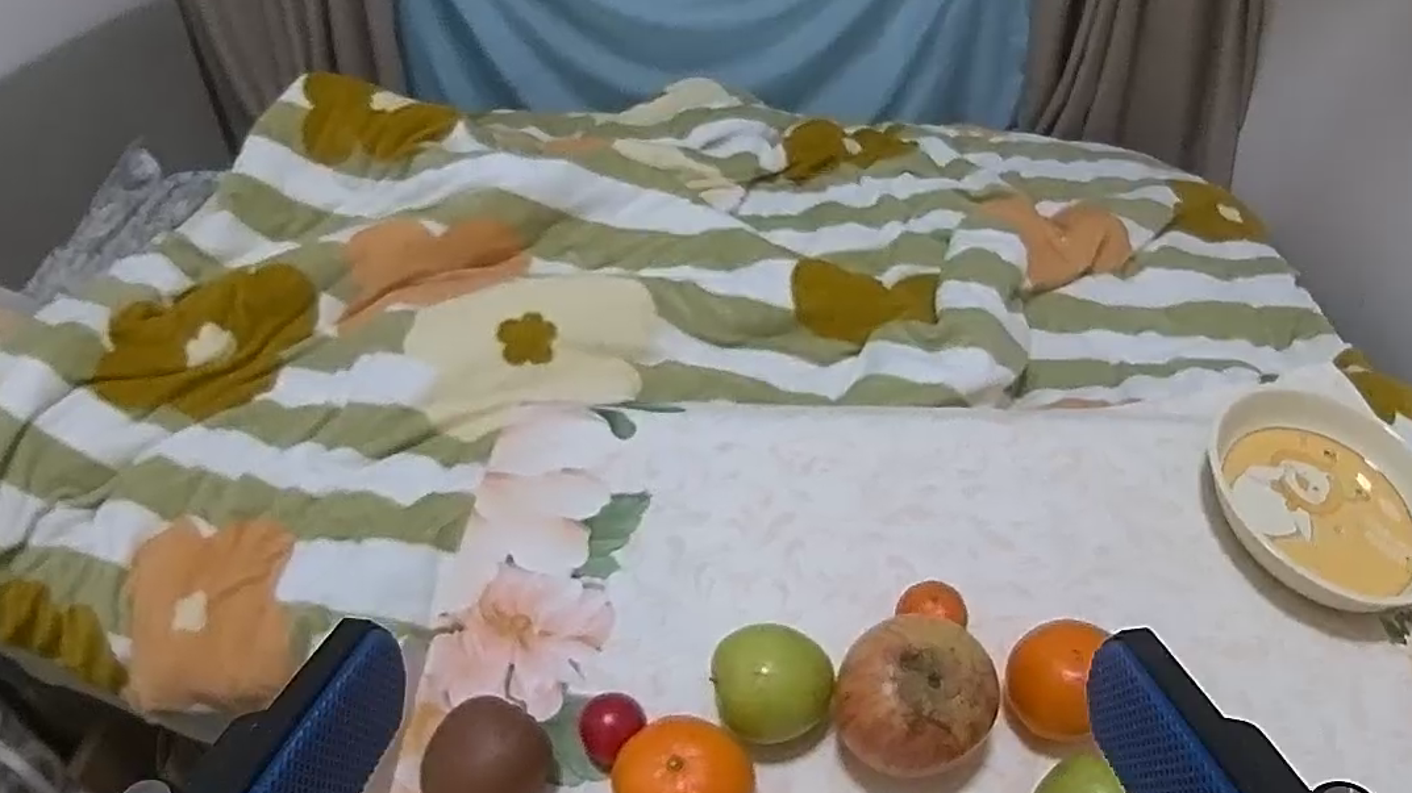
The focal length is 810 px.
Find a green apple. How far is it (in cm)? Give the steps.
Location: (773, 681)
Edges: (714, 691), (835, 678)
Size in pixels = √((835 - 714)² + (691 - 678)²) = 122 px
Real size ≈ 5.3 cm
Depth = focal length · real size / size in pixels = 810 · 5.3 / 122 = 35.2 cm
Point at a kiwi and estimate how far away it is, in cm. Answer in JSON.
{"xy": [484, 767], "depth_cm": 30.1}
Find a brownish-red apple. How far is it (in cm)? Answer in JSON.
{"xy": [917, 695], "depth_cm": 30.5}
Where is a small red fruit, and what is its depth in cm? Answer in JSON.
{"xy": [611, 726], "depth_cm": 33.0}
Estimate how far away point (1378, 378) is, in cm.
68.2
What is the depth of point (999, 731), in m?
0.348
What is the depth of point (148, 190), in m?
1.081
